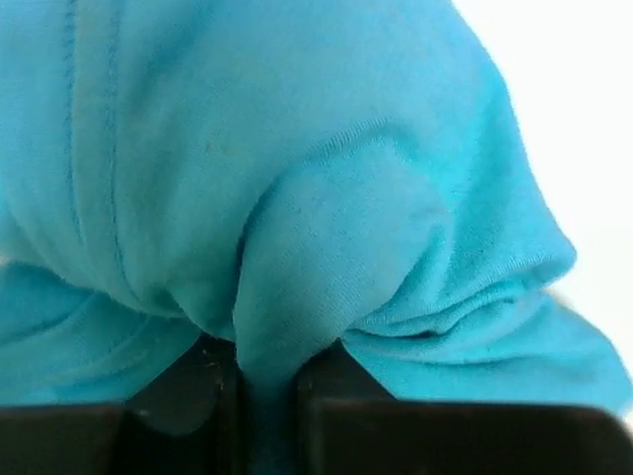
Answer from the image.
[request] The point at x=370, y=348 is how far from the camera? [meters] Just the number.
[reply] 0.124
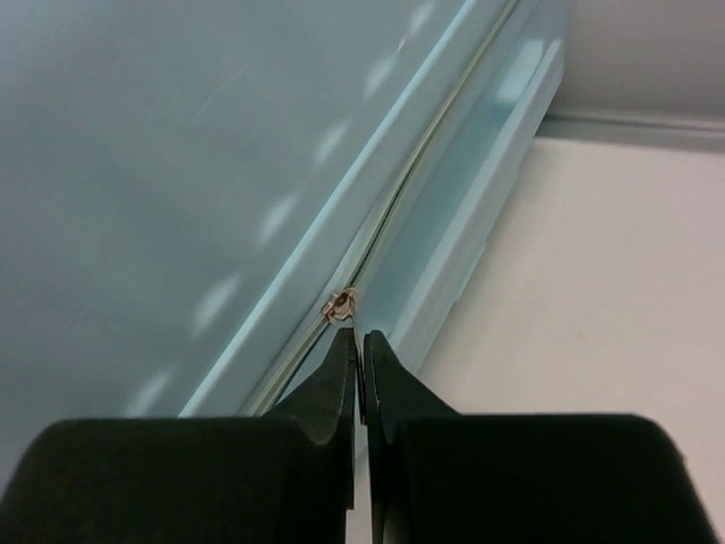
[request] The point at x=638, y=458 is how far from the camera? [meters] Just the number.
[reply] 0.033
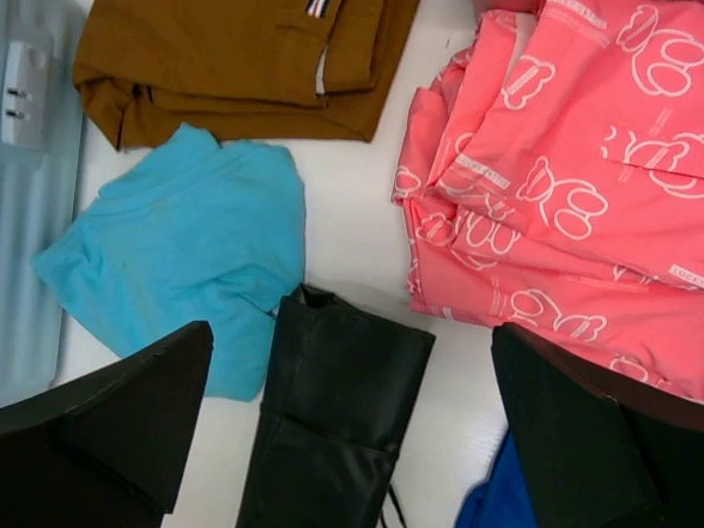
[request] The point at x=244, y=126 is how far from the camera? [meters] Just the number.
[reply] 0.413
